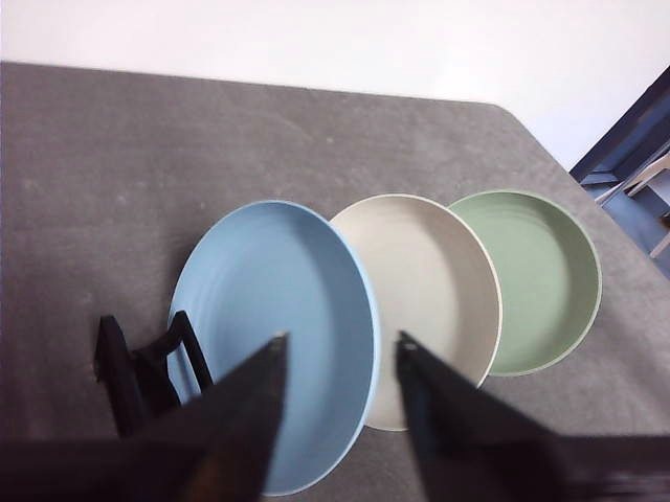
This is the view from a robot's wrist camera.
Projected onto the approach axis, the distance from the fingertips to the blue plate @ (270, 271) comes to 22.0 cm.
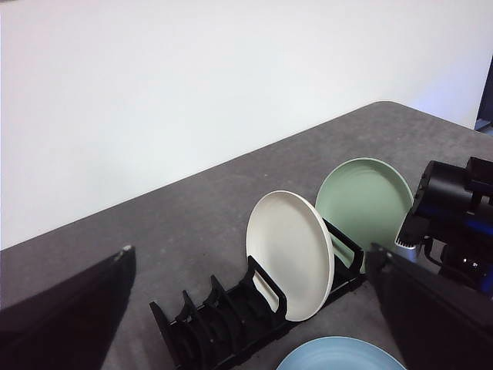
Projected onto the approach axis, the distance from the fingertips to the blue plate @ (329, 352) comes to 27.5 cm.
